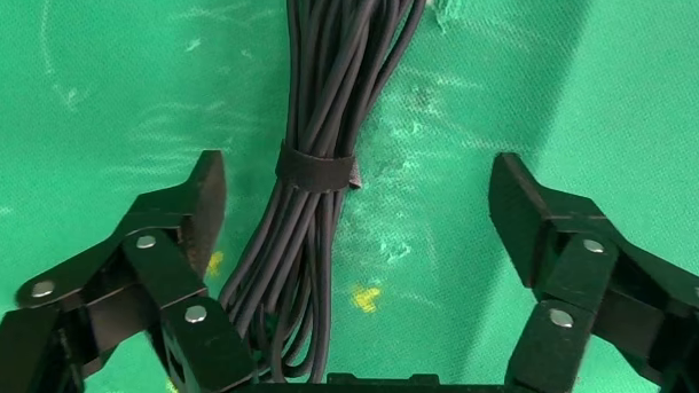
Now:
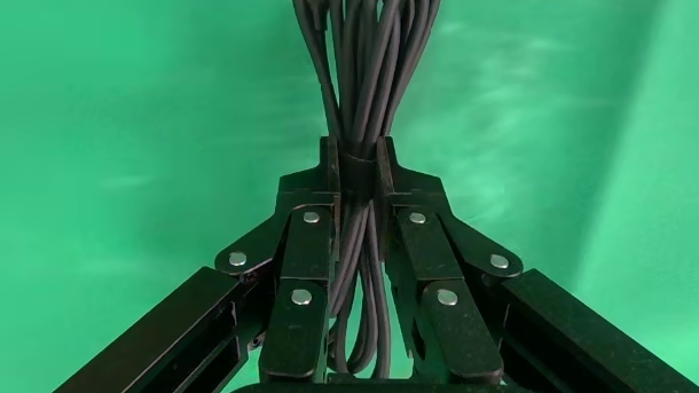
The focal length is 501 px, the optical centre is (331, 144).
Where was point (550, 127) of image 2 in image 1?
[453, 172]
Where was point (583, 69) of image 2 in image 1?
[489, 111]
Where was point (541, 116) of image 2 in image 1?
[444, 159]
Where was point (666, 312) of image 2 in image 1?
hidden
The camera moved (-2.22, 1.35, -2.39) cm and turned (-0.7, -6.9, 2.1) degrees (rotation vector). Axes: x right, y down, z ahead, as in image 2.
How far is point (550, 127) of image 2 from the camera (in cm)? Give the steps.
Same point in image 1: (453, 172)
Lens distortion: small
With the camera's turn undone = (453, 172) rotated by (0.7, 6.9, -2.1) degrees = (520, 161)
Disparity in y = 161 - 127 = 34 px
Pixels from centre = 161 - 144 = 17 px
Depth = (focal length · move down - pixels from centre · move ahead) / disparity = (501 · 1.35 - 17 · (-2.39)) / 34 = (676.35 - (-40.63)) / 34 = 716.98 / 34 = 21.1 cm
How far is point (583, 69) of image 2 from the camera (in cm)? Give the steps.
Same point in image 1: (489, 111)
Lens distortion: small
With the camera's turn undone = (489, 111) rotated by (0.7, 6.9, -2.1) degrees = (557, 96)
Disparity in y = 96 - 69 = 27 px
Pixels from centre = 96 - 144 = -48 px
Depth = (focal length · move down - pixels from centre · move ahead) / disparity = (501 · 1.35 - (-48) · (-2.39)) / 27 = (676.35 - 114.72) / 27 = 561.63 / 27 = 20.8 cm
